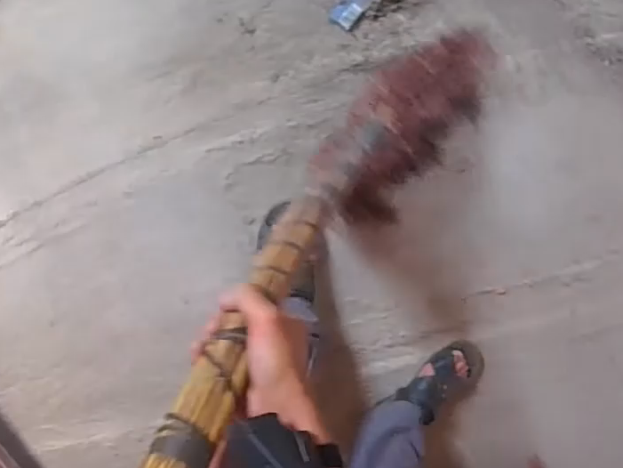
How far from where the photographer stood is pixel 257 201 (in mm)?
938

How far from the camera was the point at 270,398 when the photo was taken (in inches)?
15.56

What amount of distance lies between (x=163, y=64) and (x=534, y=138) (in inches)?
24.34

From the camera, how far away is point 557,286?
38.26 inches

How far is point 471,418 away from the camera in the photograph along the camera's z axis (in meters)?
1.10

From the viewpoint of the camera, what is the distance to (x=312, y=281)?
0.93 m

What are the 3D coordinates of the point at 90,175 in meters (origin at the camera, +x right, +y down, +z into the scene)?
(-0.395, -0.115, 0.922)

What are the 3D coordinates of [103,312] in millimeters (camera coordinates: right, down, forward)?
(-423, 144, 1043)

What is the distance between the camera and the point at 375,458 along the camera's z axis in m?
0.87

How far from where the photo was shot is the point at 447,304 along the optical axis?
0.99 metres

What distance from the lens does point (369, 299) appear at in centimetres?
99.9

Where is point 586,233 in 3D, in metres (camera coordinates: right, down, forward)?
(0.504, -0.013, 0.920)

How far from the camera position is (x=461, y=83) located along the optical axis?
777 mm
